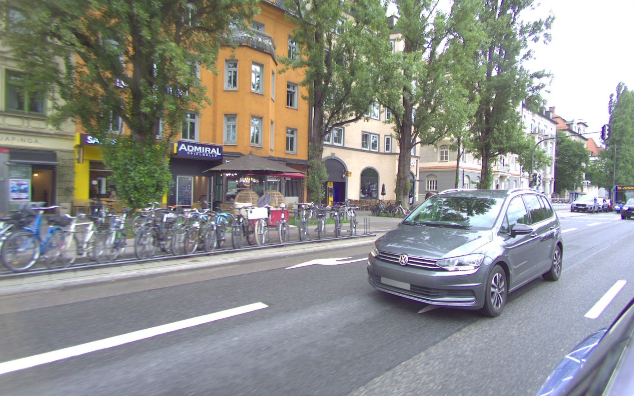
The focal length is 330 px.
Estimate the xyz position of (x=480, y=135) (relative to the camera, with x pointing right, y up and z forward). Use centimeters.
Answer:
(1488, 502, 2899)

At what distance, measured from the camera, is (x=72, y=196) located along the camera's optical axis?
16042 millimetres

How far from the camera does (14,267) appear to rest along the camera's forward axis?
216 inches

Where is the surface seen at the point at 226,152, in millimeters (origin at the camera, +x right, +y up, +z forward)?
(-5233, 2467, 19962)

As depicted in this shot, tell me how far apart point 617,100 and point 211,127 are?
295ft

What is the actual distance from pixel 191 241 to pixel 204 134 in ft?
46.4

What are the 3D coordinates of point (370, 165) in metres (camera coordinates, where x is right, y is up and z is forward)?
(5.37, 2.53, 30.44)

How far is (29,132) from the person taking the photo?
1493 cm

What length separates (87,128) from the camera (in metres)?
10.4

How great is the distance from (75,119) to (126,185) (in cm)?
249

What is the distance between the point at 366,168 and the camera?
30217 mm

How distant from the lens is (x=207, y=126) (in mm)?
20409

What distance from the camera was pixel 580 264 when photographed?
23.6 feet

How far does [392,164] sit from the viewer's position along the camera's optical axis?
31524 millimetres

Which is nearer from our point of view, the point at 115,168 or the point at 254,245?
the point at 254,245

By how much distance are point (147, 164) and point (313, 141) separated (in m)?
7.92

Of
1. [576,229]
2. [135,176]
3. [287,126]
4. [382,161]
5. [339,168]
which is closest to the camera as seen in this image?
[135,176]

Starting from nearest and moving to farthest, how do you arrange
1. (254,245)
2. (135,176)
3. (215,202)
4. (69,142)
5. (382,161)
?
(254,245) → (135,176) → (69,142) → (215,202) → (382,161)

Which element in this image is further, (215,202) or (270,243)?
(215,202)

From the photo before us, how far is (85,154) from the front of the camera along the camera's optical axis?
53.4ft

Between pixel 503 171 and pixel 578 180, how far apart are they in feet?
115

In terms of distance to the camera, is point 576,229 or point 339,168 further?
point 339,168

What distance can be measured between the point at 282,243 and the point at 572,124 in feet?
305
